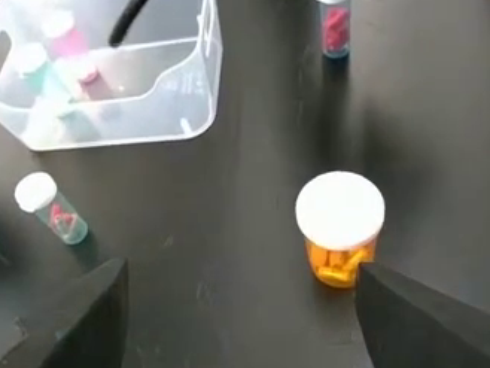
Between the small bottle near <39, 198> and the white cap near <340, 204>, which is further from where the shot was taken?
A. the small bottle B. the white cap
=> A.
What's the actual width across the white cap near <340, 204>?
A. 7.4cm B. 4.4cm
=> B.
